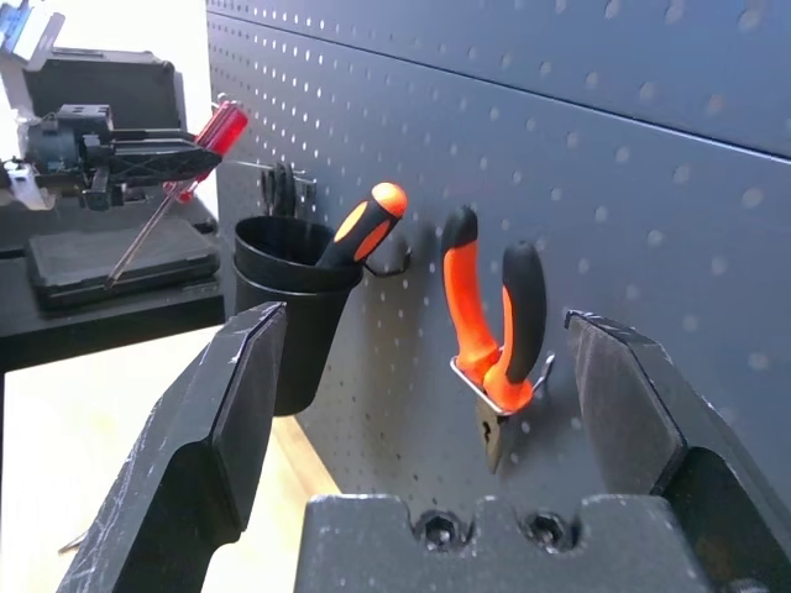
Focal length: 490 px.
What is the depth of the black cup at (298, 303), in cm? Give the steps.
Physical span ≈ 13.2 cm
Endpoints: (298, 220), (298, 412)
Span in pixels = 412 − 220 = 192 px
Distance from the camera = focal length × physical span ÷ span in pixels = 490 × 13.2 ÷ 192 = 33.7 cm
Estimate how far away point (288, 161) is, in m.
0.468
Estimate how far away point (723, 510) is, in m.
0.072
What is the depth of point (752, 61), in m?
0.154
